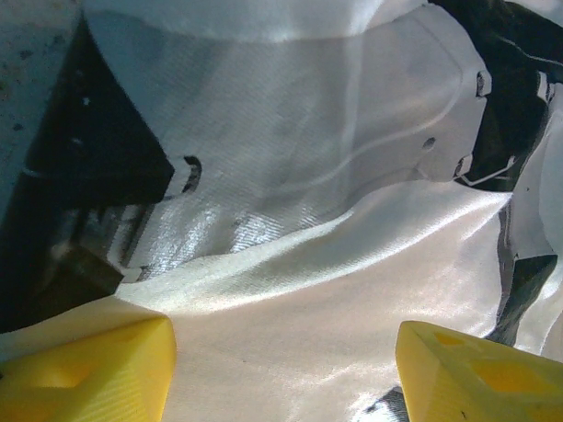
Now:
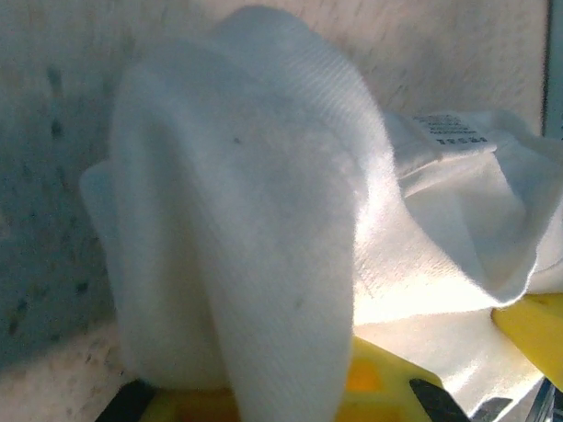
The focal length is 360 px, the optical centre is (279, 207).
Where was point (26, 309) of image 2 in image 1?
out of view
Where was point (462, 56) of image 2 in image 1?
out of view
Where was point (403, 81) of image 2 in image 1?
out of view
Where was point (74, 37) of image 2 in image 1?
out of view
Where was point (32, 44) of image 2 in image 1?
out of view
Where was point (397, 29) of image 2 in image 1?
out of view
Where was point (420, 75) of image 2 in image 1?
out of view
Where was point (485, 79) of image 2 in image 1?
out of view
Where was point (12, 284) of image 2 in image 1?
out of view
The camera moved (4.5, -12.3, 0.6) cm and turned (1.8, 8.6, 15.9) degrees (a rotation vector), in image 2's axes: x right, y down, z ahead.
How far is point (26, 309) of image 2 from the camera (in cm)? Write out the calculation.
Same point in image 1: out of view, so can't triangulate
Depth by eye ≈ 8.5 cm
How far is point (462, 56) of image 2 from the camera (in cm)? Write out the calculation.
Same point in image 1: out of view, so can't triangulate
Depth by eye ≈ 25.0 cm
